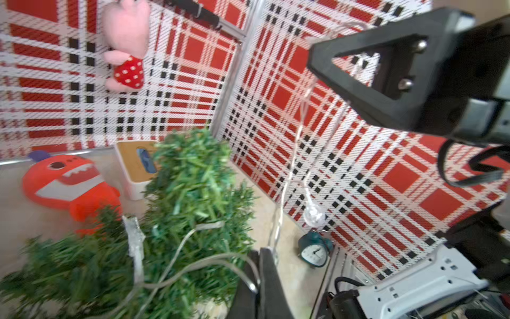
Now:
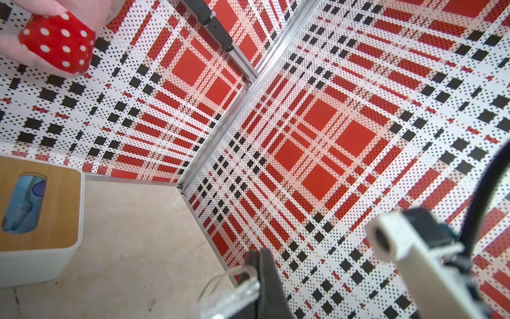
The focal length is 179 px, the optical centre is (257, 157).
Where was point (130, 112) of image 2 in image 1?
[166, 96]
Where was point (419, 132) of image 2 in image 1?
[371, 60]
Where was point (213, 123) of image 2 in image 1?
[220, 84]
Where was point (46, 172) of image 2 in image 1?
[144, 145]
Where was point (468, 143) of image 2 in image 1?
hidden
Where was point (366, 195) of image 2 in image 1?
[336, 116]
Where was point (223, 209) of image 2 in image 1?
[244, 147]
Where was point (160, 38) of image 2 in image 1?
[170, 38]
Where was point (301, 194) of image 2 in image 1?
[293, 125]
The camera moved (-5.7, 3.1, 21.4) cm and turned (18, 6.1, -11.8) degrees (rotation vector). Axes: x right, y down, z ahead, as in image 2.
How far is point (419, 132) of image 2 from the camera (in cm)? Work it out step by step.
In image 1: (371, 60)
Lens distortion: small, but non-square pixels can throw off triangulation
Depth ≈ 40.8 cm
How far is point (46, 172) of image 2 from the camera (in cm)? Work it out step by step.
In image 1: (144, 145)
Lens distortion: small
Without the rotation = (144, 145) rotated by (-18, -6.1, 11.8) degrees = (114, 176)
Parallax in x = 114 − 46 = 68 px
Pixels from centre = 114 − 257 = -143 px
Depth = (focal length × move right − pixels from centre × move ahead) ÷ parallax = (179 × (-5.7) − (-143) × 21.4) ÷ 68 = (-1020.3 − (-3060.2)) ÷ 68 = 2039.9 ÷ 68 = 30.0 cm
